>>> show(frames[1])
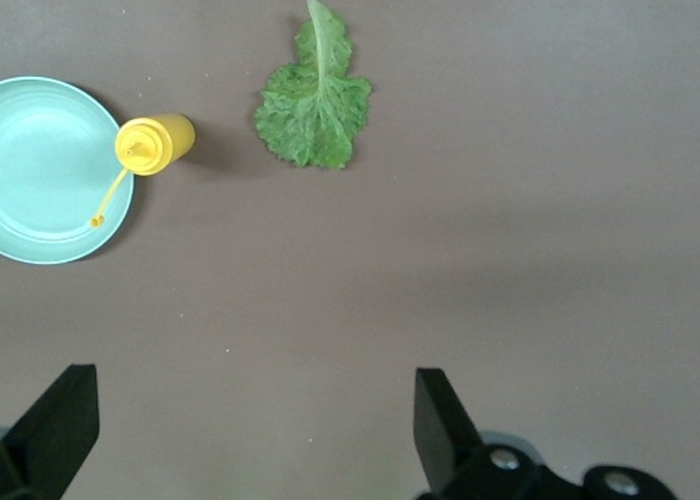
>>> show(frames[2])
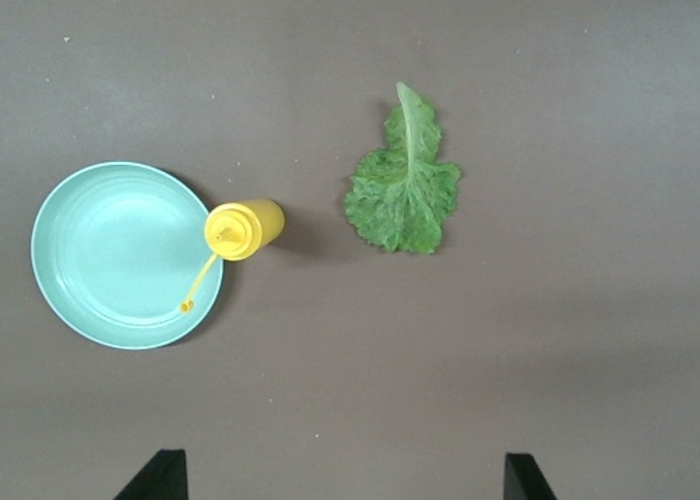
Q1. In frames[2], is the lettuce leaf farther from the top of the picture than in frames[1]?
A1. yes

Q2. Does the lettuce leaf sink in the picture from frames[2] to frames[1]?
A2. no

